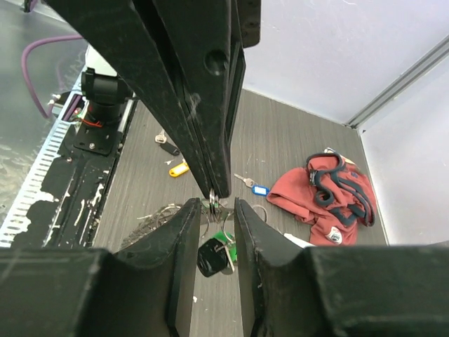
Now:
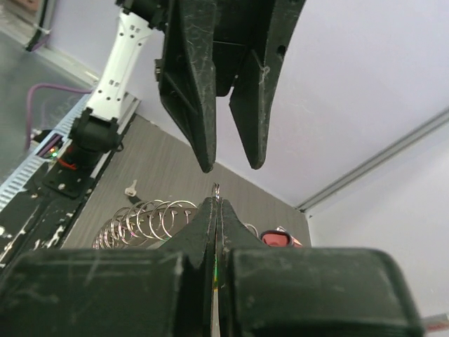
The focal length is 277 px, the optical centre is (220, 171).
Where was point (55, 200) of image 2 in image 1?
[89, 160]
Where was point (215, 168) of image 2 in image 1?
[245, 97]
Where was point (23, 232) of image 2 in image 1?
[68, 194]
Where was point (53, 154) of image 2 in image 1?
[78, 115]
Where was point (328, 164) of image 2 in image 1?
[380, 66]
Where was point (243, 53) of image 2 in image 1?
moved
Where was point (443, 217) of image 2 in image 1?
out of view
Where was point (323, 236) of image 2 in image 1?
[380, 151]
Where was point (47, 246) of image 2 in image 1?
[92, 204]
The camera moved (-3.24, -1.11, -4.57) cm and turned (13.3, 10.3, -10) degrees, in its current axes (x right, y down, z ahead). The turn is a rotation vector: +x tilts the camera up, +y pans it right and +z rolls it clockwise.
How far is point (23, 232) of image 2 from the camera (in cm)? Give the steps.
In image 1: (68, 194)
Lens distortion: small
With the camera's turn undone = (68, 194) rotated by (-13.3, -10.3, 10) degrees = (-21, 232)
Parallax in x = -21 − 23 = -44 px
Pixels from centre = -21 − 220 = -241 px
Depth = (focal length × move right − pixels from centre × move ahead) ÷ parallax = (277 × (-3.24) − (-241) × (-4.57)) ÷ (-44) = (-897.48 − 1101.37) ÷ (-44) = -1998.85 ÷ (-44) = 45.4 cm
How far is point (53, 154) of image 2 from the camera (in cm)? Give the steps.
In image 1: (78, 115)
Lens distortion: small
With the camera's turn undone = (78, 115) rotated by (-13.3, -10.3, 10) degrees = (22, 147)
Parallax in x = 22 − 53 = -31 px
Pixels from centre = 22 − 220 = -198 px
Depth = (focal length × move right − pixels from centre × move ahead) ÷ parallax = (277 × (-3.24) − (-198) × (-4.57)) ÷ (-31) = (-897.48 − 904.86) ÷ (-31) = -1802.34 ÷ (-31) = 58.1 cm
